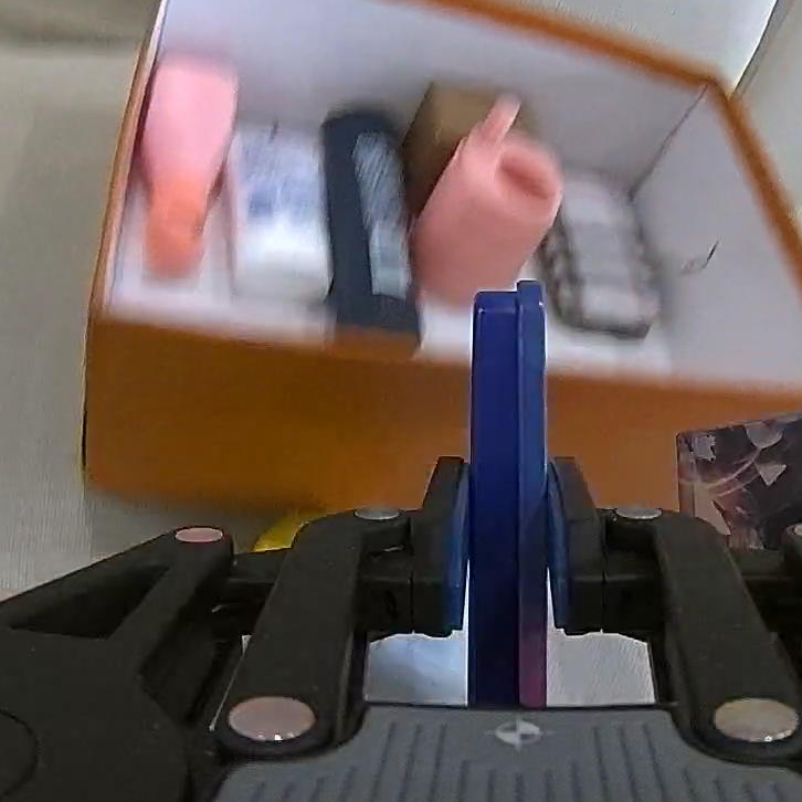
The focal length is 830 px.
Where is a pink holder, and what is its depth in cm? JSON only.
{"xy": [485, 220], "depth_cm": 37.6}
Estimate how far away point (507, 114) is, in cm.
37.4
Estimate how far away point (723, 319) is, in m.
0.41
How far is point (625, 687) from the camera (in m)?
0.32
